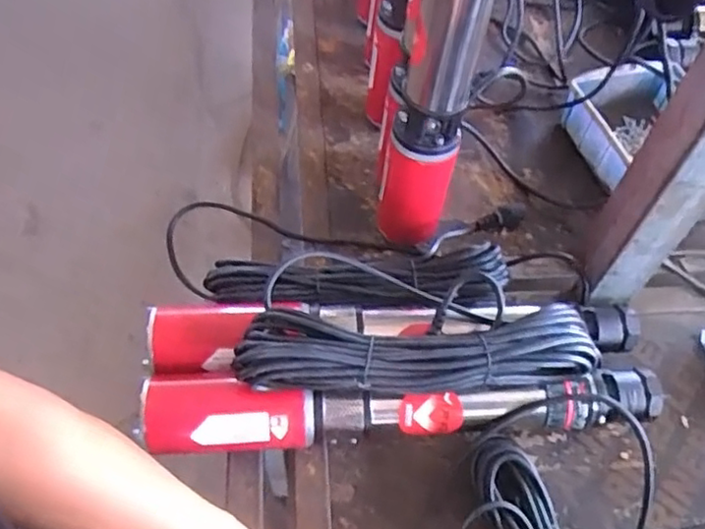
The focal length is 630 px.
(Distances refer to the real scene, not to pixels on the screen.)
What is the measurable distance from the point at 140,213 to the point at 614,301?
170.7cm

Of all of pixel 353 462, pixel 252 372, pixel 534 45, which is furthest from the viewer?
pixel 534 45

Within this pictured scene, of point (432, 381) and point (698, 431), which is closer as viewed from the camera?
point (432, 381)

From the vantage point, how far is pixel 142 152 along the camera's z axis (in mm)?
2212

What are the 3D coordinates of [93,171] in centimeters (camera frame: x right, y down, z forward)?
(-89.0, -32.0, 217.8)

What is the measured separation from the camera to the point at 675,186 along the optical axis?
55.7cm

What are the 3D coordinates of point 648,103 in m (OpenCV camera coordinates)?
(0.441, -0.239, 0.942)

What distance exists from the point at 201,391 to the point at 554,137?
67.3 cm

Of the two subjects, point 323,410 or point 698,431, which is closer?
point 323,410

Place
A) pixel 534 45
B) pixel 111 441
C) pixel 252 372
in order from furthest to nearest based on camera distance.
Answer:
pixel 534 45, pixel 252 372, pixel 111 441

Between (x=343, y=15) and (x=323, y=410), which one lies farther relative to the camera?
(x=343, y=15)

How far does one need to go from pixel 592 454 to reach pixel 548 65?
62.1 centimetres

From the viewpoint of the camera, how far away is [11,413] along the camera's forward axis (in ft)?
1.313

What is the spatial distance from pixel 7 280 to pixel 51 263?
137 mm

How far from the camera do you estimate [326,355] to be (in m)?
0.587

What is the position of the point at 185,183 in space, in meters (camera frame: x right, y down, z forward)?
(-0.558, -0.271, 2.112)

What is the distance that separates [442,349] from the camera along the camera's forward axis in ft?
1.960

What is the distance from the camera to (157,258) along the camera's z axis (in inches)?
80.56

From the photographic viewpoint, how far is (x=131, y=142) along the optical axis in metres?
2.236

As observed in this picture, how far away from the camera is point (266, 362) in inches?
22.71

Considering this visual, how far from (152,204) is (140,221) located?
0.246ft

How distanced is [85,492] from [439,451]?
37.0cm

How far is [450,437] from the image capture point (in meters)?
0.676
